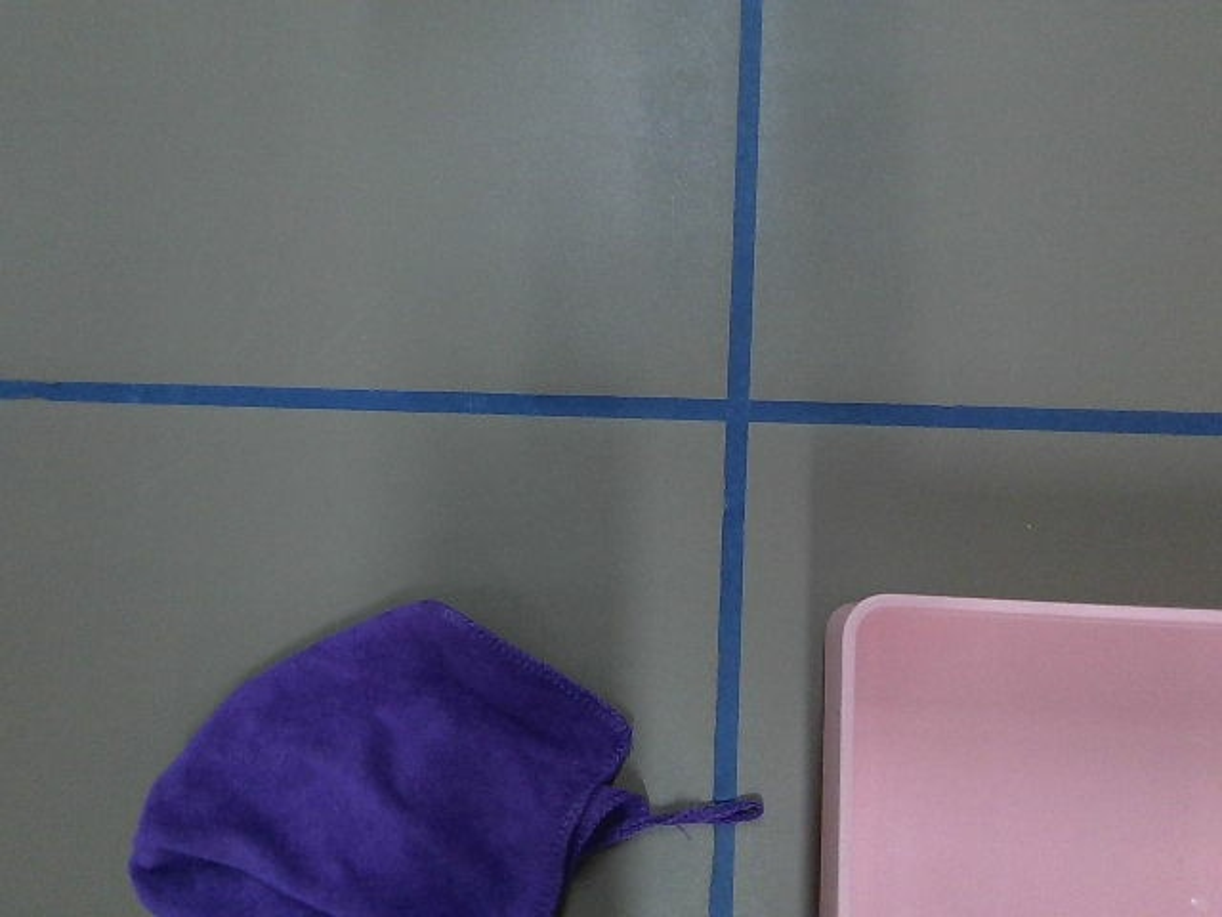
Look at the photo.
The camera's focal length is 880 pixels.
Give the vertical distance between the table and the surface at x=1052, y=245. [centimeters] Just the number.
0.0
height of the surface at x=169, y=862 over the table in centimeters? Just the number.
1.8
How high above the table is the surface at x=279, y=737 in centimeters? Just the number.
1.6
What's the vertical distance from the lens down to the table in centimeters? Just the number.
39.9
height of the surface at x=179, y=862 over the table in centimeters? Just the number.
1.7
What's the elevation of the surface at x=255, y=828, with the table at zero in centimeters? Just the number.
2.1
